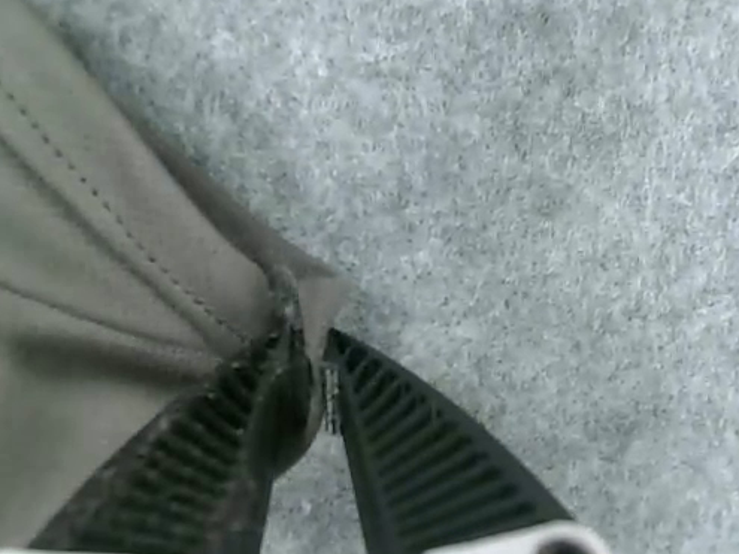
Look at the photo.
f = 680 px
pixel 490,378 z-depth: 15.4 centimeters
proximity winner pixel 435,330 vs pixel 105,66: Pixel 105,66
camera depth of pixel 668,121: 15.9 centimeters
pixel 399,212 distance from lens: 14.3 centimeters
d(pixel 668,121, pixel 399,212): 7.0 centimeters
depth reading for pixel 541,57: 14.8 centimeters
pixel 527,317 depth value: 15.5 centimeters
